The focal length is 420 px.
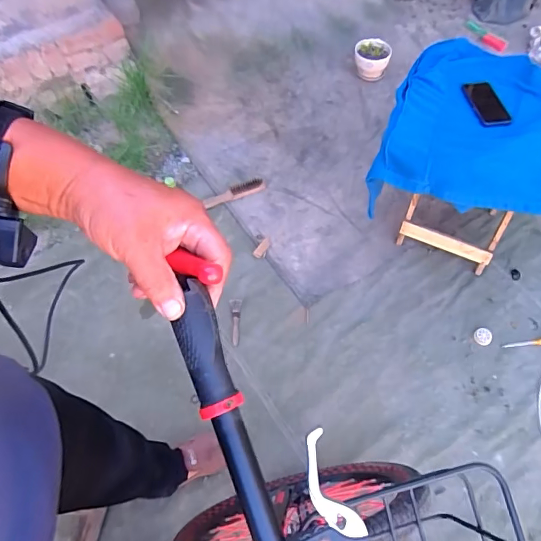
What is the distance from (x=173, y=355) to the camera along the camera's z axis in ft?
4.379

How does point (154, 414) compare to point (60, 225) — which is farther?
point (60, 225)

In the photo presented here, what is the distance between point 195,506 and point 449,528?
631 millimetres

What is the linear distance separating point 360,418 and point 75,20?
179.3cm

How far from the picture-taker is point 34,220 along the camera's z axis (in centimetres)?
161.5

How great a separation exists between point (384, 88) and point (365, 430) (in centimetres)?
136.0

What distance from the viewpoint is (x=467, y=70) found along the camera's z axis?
108.9 cm

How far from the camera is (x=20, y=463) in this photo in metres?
0.346

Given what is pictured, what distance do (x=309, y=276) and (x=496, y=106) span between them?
2.404 feet

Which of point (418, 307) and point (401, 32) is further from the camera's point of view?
point (401, 32)

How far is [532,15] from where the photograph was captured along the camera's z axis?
1.782 m

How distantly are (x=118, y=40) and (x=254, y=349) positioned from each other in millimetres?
1434

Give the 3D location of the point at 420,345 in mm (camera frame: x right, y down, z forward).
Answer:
(458, 227, 1236)

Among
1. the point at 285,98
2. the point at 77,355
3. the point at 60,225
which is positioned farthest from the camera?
the point at 285,98

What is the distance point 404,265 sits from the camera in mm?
1379

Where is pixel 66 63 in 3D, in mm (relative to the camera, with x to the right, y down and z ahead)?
(-801, -830, 1824)

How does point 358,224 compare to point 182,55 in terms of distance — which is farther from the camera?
point 182,55

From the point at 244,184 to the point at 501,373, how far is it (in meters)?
1.092

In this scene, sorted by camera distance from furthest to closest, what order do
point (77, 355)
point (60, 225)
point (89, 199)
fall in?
point (60, 225), point (77, 355), point (89, 199)

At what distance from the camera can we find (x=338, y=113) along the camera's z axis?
1.821 metres

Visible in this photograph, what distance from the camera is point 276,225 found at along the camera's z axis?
155.1 cm

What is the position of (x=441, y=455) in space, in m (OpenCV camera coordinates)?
(0.466, 0.502, 1.096)

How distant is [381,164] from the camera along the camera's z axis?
1.005m
